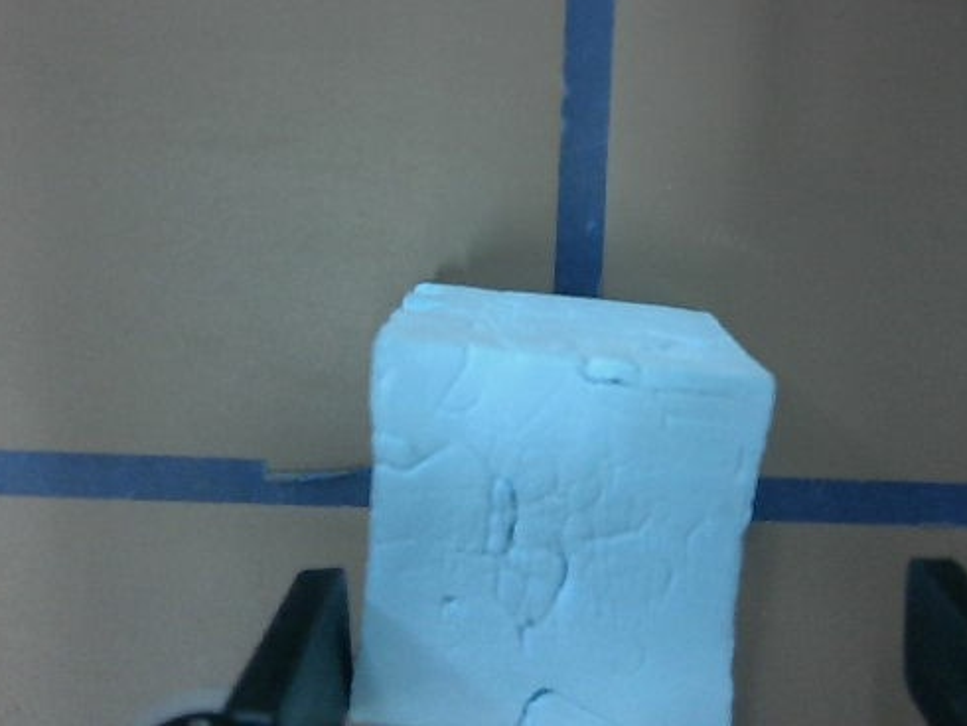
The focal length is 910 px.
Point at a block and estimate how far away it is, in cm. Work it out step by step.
Position in the image: (569, 444)
Endpoints: (372, 502), (746, 525)
Size in pixels = √((746 - 372)² + (525 - 502)²) = 375 px
True size ≈ 5.5 cm
Distance = focal length × true size / size in pixels = 910 × 5.5 / 375 = 13.3 cm
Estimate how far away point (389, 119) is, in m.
0.18
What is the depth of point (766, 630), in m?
0.20
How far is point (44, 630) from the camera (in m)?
0.20
